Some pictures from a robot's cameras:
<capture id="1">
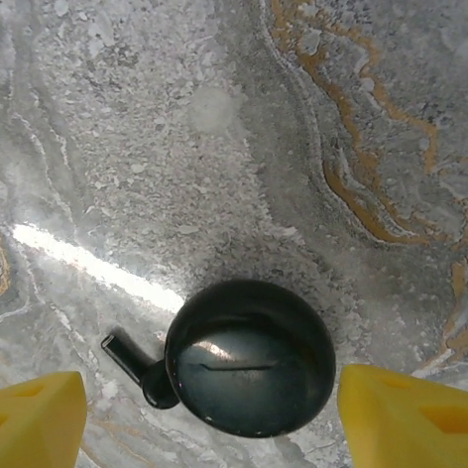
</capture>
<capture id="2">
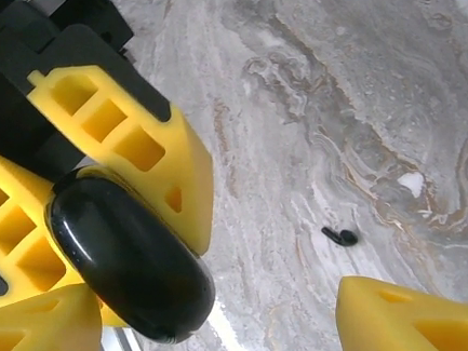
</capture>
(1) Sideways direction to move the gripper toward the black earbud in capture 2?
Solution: right
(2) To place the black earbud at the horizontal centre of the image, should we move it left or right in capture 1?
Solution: right
